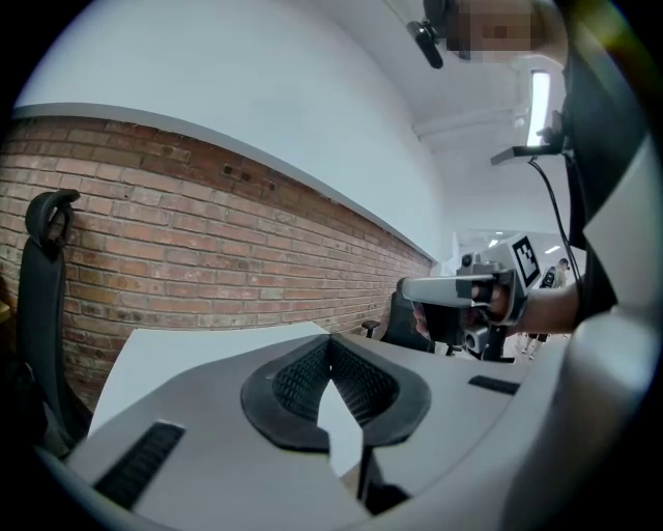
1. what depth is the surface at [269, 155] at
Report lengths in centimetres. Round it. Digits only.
46
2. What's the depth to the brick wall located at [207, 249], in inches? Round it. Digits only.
19
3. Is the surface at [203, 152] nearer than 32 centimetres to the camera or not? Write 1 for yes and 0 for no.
0
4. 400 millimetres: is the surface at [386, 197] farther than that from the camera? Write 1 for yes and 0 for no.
1
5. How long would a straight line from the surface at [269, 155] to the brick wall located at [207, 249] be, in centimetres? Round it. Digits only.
40
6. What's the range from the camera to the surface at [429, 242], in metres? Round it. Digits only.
1.92
